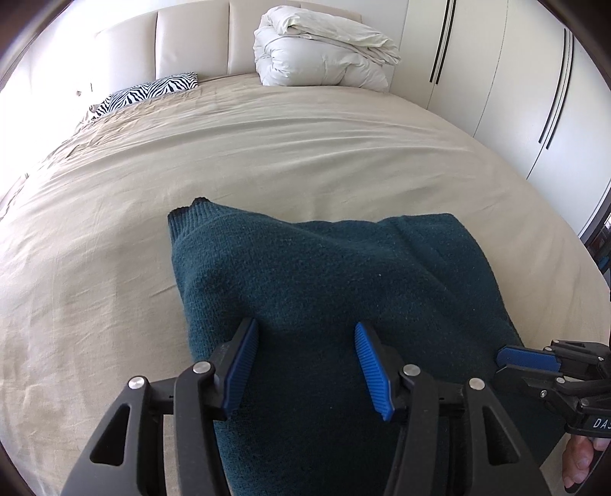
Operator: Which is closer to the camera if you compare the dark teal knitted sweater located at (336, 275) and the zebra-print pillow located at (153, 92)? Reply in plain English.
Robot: Should be the dark teal knitted sweater.
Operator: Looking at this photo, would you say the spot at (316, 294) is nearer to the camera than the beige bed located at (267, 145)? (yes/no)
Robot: Yes
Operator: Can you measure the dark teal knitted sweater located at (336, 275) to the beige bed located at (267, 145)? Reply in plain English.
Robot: Somewhere around 25.5 centimetres.
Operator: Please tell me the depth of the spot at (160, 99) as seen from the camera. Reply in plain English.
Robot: 71.4 centimetres, roughly.
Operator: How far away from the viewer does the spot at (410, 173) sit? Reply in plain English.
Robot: 28.4 centimetres from the camera.
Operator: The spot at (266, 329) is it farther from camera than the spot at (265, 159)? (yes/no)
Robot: No
